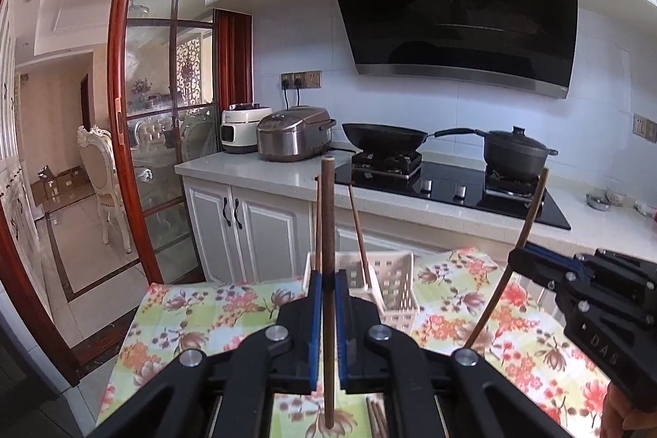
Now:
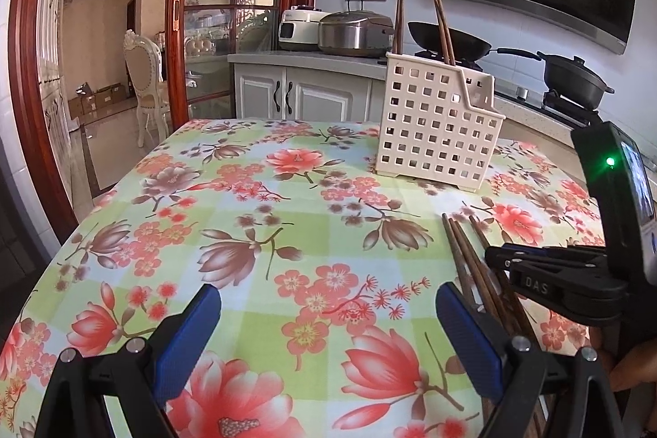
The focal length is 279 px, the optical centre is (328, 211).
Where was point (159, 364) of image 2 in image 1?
on the gripper
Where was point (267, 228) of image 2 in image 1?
hidden
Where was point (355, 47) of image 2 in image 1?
[295, 152]
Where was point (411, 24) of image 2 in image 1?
[345, 125]
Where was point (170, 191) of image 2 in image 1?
hidden
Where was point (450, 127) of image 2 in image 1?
hidden
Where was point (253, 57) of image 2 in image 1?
[198, 172]
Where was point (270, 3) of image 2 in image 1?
[211, 95]
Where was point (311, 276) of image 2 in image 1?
out of view
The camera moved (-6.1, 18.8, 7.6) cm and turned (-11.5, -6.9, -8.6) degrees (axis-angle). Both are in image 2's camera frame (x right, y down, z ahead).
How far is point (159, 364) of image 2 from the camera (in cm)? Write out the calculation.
Same point in image 1: it moves with the camera, so can't triangulate
Depth by eye ≈ 6.1 cm
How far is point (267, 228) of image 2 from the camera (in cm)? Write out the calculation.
Same point in image 1: hidden, so can't triangulate
Depth by eye ≈ 24.5 cm
